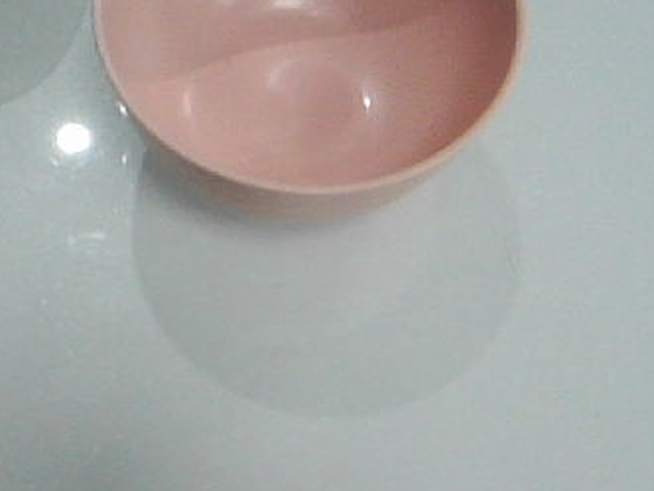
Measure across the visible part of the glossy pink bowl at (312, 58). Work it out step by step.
Actual span ~ 12.8 cm
Opposite edges: (103, 60), (517, 60)
Span in pixels = 517 - 103 = 414 px
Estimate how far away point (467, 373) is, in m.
0.33
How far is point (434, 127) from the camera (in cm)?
32.2
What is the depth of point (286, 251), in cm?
34.2
